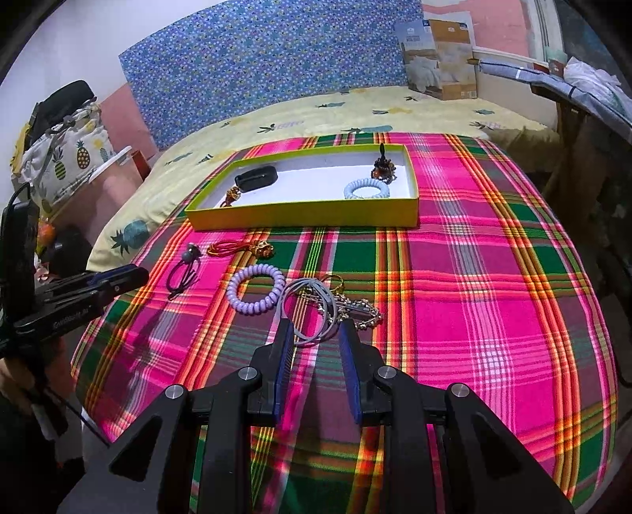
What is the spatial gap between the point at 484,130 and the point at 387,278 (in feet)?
2.650

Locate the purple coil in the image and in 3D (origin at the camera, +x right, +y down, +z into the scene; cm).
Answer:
(256,290), at (-5.1, 2.1, 20.9)

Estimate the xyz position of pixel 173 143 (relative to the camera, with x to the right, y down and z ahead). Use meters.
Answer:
(-0.917, -0.795, 1.243)

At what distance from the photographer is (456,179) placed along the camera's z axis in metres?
0.271

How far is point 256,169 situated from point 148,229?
1.477 feet

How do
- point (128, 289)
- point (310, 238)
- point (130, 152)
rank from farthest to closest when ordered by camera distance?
point (130, 152) > point (310, 238) > point (128, 289)

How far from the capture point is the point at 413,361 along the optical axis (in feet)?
0.456

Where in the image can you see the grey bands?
(312, 312)

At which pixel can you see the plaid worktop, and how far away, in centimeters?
(454, 297), 16.4 centimeters

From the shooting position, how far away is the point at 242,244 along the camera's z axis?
0.247 m

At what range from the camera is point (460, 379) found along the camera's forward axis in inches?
4.77

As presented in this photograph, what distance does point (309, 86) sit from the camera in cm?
119.6

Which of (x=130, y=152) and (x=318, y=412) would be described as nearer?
(x=318, y=412)

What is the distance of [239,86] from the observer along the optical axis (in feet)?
3.658

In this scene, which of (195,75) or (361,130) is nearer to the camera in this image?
(361,130)

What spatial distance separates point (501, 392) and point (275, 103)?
5.247ft

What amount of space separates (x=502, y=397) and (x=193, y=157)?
3.699ft

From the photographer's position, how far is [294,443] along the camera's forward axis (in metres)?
0.115

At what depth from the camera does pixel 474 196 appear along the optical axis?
24.0 centimetres

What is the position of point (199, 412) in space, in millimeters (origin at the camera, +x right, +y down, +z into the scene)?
(-37, 47, 62)
